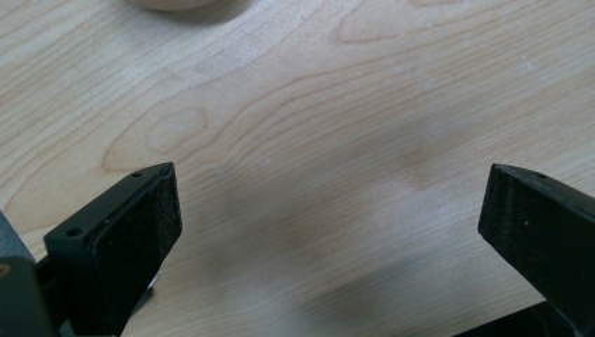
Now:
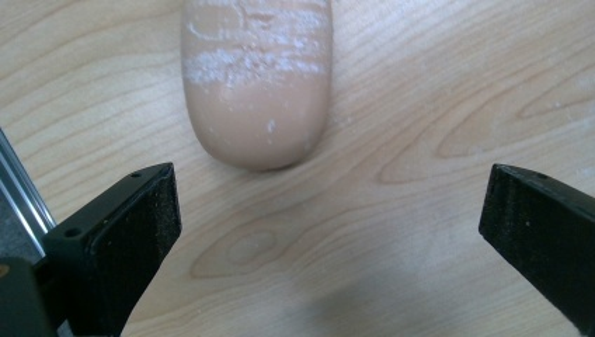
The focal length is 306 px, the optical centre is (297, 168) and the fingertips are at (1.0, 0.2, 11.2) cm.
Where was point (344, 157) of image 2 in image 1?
[291, 6]
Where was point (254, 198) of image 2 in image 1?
[182, 62]
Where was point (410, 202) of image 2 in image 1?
[378, 68]
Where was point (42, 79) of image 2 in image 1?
out of view
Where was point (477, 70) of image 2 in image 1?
out of view
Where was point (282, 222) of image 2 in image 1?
[214, 96]
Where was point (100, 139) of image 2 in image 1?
out of view
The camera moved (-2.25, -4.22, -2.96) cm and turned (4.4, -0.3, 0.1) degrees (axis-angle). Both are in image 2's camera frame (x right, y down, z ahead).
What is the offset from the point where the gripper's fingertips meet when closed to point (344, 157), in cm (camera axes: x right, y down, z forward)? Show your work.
In image 1: (291, 6)
Lens distortion: small
With the camera's turn undone = (291, 6) rotated by (-4.4, 0.3, -0.1) degrees = (293, 35)
Parallax in y = 35 - 157 = -122 px
Pixels from centre = 35 - 168 = -133 px
Depth = (focal length * move down - pixels from centre * move ahead) / parallax = (306 * (-4.22) - (-133) * (-2.96)) / (-122) = (-1291.32 - 393.68) / (-122) = -1685 / (-122) = 13.8 cm
Right of the camera = (x - centre x) * depth / focal length = (344 - 297) * 13.8 / 306 = 2.1 cm
Down from the camera = (y - centre y) * depth / focal length = (157 - 168) * 13.8 / 306 = -0.5 cm
Offset = (right, down, depth) - fingertips = (2.1, -0.5, 13.8) - (1.0, 0.2, 11.2) = (1.1, -0.7, 2.6) cm
Is that point where the fingertips would close? no
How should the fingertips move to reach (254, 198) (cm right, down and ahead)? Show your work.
In image 1: (182, 62)
Lens distortion: small
With the camera's turn undone = (182, 62) rotated by (-4.4, 0.3, -0.1) degrees = (186, 88)
Parallax in y = 88 - 198 = -110 px
Pixels from centre = 88 - 168 = -80 px
Depth = (focal length * move down - pixels from centre * move ahead) / parallax = (306 * (-4.22) - (-80) * (-2.96)) / (-110) = (-1291.32 - 236.8) / (-110) = -1528.12 / (-110) = 13.9 cm
Right of the camera = (x - centre x) * depth / focal length = (254 - 297) * 13.9 / 306 = -2.0 cm
Down from the camera = (y - centre y) * depth / focal length = (198 - 168) * 13.9 / 306 = 1.4 cm
Offset = (right, down, depth) - fingertips = (-2.0, 1.4, 13.9) - (1.0, 0.2, 11.2) = (-3.0, 1.2, 2.7) cm
Is that point where the fingertips would close? no
